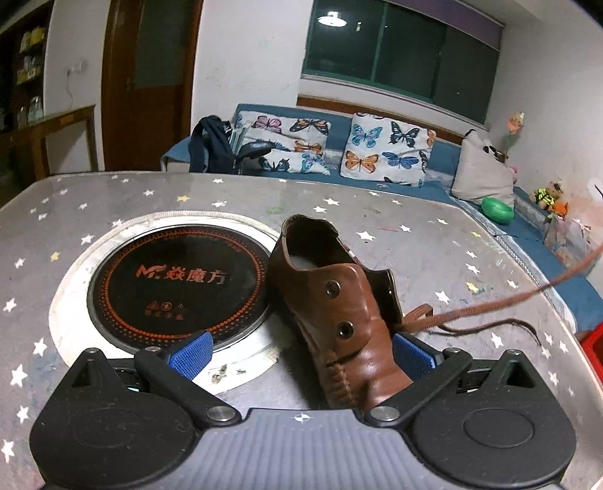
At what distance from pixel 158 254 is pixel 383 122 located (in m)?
1.78

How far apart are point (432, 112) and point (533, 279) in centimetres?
247.6

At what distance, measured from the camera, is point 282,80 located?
165.7 centimetres

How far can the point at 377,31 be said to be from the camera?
1.87 m

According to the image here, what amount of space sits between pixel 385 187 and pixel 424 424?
166.7 cm

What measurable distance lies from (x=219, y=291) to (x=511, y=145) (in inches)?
114.65

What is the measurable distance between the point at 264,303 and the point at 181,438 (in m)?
0.24

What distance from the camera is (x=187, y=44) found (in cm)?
142.9

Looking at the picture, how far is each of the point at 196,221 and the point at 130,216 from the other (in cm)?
12.1

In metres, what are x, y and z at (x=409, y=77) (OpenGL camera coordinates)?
(1.045, 1.834, -2.145)

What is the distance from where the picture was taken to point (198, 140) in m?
1.16

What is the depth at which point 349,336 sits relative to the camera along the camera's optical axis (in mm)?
171

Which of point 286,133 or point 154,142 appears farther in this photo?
point 154,142

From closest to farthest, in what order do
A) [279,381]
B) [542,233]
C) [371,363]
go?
[371,363]
[279,381]
[542,233]

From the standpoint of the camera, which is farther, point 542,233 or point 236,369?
point 542,233

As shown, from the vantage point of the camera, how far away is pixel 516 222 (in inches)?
62.65

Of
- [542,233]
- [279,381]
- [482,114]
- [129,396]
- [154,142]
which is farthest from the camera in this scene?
[482,114]

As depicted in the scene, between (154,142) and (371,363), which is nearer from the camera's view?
(371,363)

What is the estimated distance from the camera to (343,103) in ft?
6.54

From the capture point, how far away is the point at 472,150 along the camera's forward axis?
174.2cm

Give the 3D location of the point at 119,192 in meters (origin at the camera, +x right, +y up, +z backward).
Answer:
(-0.363, 0.144, -0.456)

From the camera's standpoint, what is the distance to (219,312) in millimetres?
271

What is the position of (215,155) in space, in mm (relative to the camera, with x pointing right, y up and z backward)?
(-399, 500, -1165)
